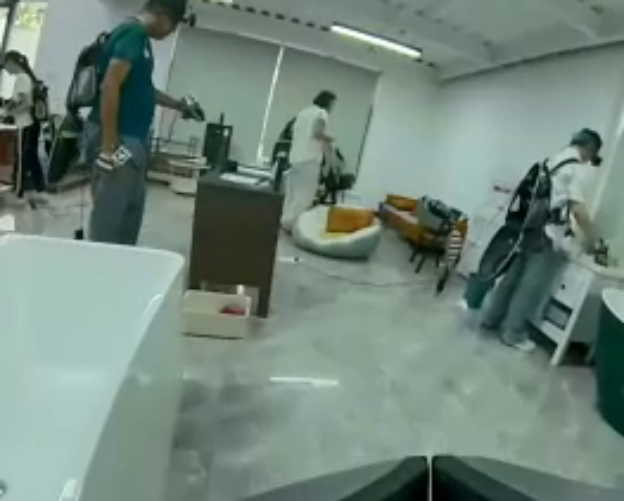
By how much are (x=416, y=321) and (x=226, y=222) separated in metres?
1.451

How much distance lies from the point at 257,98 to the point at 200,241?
12.140 ft

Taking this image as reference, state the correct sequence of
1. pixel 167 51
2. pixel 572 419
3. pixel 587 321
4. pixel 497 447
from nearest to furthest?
pixel 497 447 < pixel 572 419 < pixel 587 321 < pixel 167 51

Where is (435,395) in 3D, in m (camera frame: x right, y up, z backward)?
(0.601, -0.740, -1.643)

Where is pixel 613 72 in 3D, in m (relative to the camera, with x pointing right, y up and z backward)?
(2.505, 1.679, -2.266)

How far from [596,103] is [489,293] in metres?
2.040

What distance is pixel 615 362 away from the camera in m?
1.420

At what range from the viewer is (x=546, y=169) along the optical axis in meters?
2.052

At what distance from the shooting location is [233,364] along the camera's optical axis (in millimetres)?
1703

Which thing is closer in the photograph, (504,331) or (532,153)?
(504,331)

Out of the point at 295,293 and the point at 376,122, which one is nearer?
the point at 295,293

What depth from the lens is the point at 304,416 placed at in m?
1.421

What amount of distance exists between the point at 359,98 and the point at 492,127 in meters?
1.967

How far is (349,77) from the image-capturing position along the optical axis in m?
4.946

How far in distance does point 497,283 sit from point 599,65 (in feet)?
7.664

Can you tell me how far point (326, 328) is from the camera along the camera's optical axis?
2.176m

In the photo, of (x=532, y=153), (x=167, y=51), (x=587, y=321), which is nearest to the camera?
(x=587, y=321)

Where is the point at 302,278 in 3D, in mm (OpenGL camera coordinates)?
(-79, -225, -2901)

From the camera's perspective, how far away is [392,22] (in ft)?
12.108

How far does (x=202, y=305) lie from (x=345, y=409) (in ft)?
3.210

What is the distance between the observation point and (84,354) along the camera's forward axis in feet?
3.528

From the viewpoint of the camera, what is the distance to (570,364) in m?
2.101

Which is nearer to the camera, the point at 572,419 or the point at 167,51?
the point at 572,419
